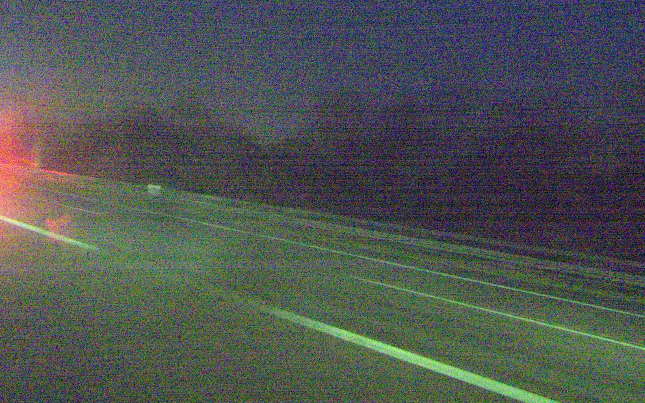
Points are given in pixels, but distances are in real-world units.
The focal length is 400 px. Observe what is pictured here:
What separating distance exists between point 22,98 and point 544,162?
43.7 meters

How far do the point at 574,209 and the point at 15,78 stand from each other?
145ft

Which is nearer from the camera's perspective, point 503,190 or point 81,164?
point 503,190

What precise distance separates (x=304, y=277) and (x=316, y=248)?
587cm

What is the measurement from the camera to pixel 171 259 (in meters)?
8.43

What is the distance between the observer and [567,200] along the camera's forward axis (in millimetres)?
20182

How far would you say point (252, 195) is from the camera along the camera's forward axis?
92.7 feet

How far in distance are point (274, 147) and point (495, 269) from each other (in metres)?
23.6

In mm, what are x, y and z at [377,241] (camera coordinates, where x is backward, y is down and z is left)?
(-17184, 1659, -2399)

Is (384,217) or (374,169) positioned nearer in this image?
(384,217)

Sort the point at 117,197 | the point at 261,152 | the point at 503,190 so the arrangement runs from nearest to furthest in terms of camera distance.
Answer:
the point at 503,190, the point at 117,197, the point at 261,152

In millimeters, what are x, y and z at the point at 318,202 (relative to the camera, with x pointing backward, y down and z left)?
(-25495, 42, 213)

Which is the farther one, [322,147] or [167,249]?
[322,147]

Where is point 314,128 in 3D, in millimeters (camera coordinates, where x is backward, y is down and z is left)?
(-27657, -4834, 504)

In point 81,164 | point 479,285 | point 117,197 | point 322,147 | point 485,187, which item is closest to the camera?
point 479,285

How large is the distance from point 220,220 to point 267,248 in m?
10.8

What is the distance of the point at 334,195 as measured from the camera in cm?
2646

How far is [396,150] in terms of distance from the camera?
27.9 m

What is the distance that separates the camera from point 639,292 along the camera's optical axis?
40.6ft

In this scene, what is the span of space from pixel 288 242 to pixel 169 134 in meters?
23.5

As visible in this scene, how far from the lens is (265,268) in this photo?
345 inches

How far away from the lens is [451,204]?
24845 mm

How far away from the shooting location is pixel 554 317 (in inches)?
294
